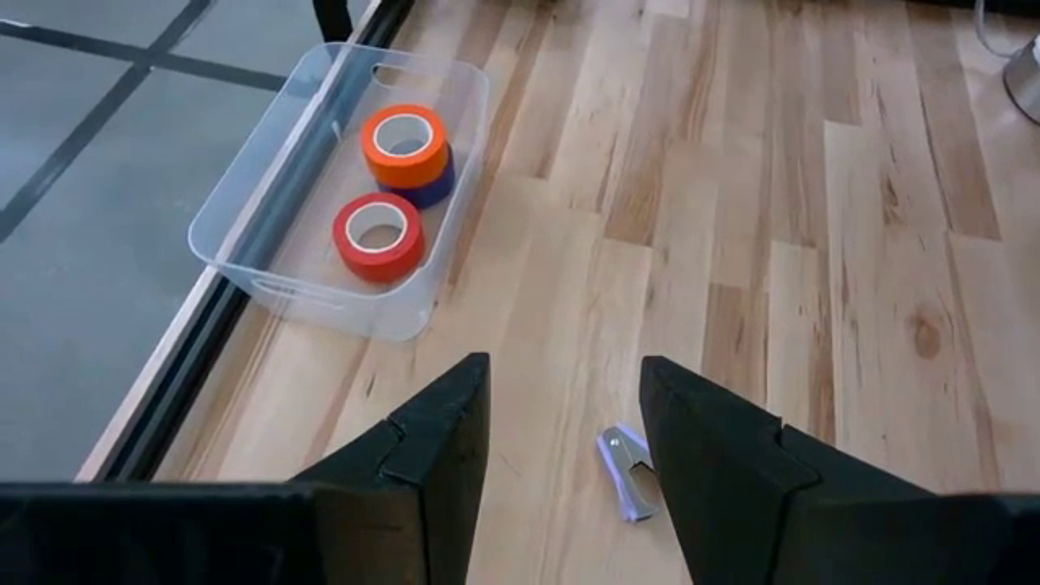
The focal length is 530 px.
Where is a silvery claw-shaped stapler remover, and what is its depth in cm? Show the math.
Pixel: (626, 473)
Edges: (615, 427), (647, 515)
Size in pixels = √((647 - 615)² + (515 - 427)²) = 94 px
Physical size ≈ 5.4 cm
Depth = focal length × physical size / size in pixels = 530 × 5.4 / 94 = 30.4 cm
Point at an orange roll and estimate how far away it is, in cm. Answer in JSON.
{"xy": [407, 145], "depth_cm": 39.7}
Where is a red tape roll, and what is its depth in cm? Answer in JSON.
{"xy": [379, 233], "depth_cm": 39.3}
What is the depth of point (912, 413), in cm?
34.7
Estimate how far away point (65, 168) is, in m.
1.521
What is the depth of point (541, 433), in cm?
33.8
